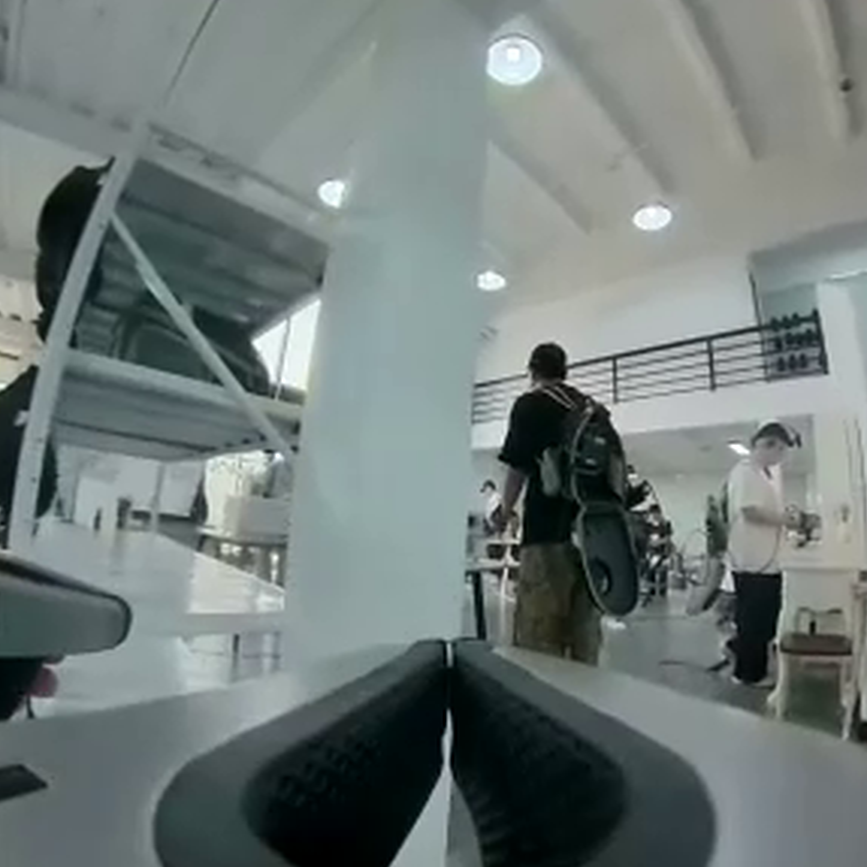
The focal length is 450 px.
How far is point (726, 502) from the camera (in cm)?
238.7
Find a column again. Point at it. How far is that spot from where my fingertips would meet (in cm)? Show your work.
Where the fingertips would meet: pixel (432, 617), depth ≈ 10.7 cm
Column again: pixel (391, 354), depth ≈ 73.6 cm
Forward = object depth - fingertip depth = 73.6 - 10.7 = 62.9 cm
Right of the fingertips ≈ -10.6 cm
Down from the fingertips ≈ -13.4 cm
Distance = √(forward² + right² + down²) = √(62.9² + (-10.6)² + (-13.4)²) = 65.2 cm
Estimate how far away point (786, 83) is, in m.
3.866
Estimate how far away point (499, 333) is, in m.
7.417
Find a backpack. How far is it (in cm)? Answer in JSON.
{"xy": [593, 451], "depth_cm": 176.3}
